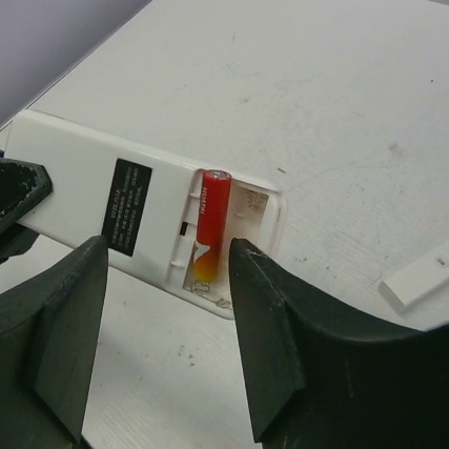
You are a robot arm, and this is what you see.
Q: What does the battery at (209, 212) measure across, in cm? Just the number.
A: 1
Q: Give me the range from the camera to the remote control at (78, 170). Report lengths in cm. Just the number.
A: 18
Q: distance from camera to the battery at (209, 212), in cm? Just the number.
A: 15
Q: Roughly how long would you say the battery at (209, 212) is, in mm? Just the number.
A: 44
